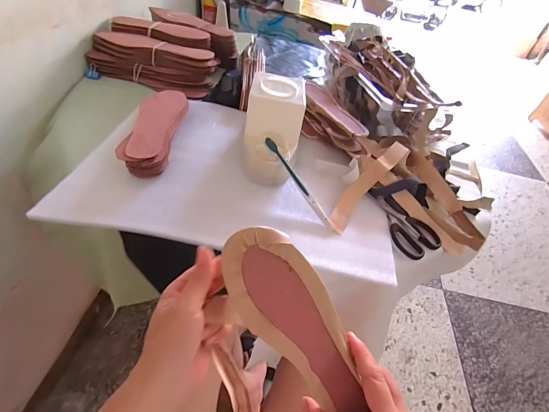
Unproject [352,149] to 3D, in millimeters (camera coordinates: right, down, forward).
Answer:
(154, -110, 600)

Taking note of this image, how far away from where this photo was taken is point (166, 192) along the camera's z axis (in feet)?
1.555

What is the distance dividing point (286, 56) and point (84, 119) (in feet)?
2.083

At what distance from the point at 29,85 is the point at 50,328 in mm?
599

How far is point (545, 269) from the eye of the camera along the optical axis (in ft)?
4.715

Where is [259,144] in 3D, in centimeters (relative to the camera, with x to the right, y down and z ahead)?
(-2.3, -10.6, 53.8)

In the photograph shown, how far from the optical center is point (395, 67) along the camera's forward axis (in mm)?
718

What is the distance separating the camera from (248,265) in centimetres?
26.9

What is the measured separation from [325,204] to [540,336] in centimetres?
128.7

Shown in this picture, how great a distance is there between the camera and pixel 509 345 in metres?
1.142

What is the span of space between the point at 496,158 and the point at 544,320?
1.208 m

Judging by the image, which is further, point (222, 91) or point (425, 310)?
point (425, 310)

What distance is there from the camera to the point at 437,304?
1.222 metres

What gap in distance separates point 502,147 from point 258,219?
2.397 m

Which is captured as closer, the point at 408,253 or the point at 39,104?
the point at 408,253

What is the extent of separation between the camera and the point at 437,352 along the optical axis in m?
1.092

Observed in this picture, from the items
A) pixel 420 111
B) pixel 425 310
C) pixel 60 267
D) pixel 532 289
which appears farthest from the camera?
pixel 532 289

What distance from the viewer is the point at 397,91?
65.6 centimetres

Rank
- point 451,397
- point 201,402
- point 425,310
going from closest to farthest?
point 201,402 → point 451,397 → point 425,310

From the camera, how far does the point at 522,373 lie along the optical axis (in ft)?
3.536

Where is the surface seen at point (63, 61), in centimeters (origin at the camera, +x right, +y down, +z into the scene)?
(-43.3, -30.0, 67.1)

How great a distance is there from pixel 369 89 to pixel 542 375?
1221 millimetres

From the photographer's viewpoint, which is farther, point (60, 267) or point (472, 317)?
point (472, 317)
